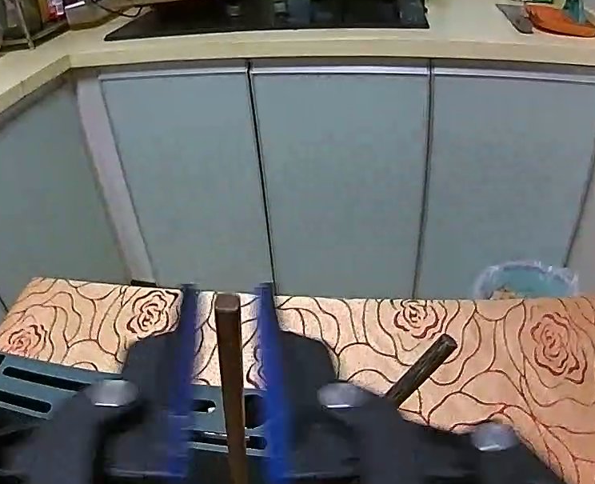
Taking depth into account, the surface at x=447, y=22 and the surface at x=394, y=425 are 102.0cm apart.
The distance separating the surface at x=484, y=110 and the surface at x=141, y=9 is roughly 101.2cm.
The surface at x=339, y=330 sits 45.9cm from the camera.
The depth gap between the surface at x=341, y=166 and the farther surface at x=141, y=9 is 24.0cm.
Looking through the camera, the surface at x=484, y=110 is about 89.8cm away.
The surface at x=394, y=425 sits 7.6cm from the camera.
